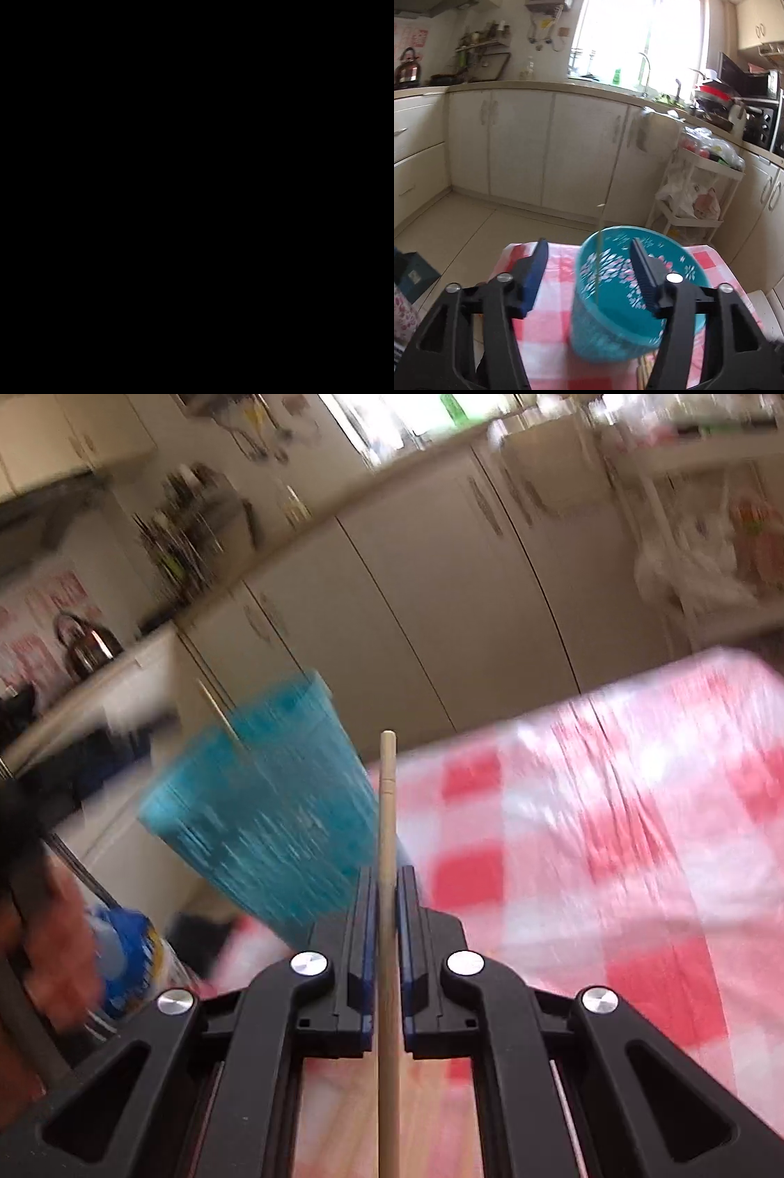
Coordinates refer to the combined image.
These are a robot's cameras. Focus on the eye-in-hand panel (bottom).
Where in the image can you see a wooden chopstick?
(386, 867)

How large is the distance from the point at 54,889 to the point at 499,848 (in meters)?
0.277

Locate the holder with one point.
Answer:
[273,812]

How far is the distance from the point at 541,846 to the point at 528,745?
0.411 ft

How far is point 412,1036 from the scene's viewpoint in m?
0.067

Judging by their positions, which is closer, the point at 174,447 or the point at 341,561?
the point at 341,561

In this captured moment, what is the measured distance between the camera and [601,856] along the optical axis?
0.797 feet

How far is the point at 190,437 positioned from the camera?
4.154 ft

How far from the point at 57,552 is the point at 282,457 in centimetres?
116.7

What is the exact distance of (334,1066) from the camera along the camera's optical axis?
0.212 meters

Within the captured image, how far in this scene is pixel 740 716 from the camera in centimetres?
24.8

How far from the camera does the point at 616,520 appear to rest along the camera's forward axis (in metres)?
0.686

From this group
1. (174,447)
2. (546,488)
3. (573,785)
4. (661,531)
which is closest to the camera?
(573,785)

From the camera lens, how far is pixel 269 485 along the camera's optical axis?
1382 millimetres

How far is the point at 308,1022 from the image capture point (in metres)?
0.068

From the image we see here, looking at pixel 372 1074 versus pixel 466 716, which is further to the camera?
pixel 466 716

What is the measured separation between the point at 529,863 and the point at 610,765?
104 millimetres

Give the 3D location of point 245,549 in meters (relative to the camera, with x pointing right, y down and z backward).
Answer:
(-0.606, -0.980, -1.516)

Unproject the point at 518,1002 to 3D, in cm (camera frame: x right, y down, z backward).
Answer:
(2.2, 3.8, -6.7)
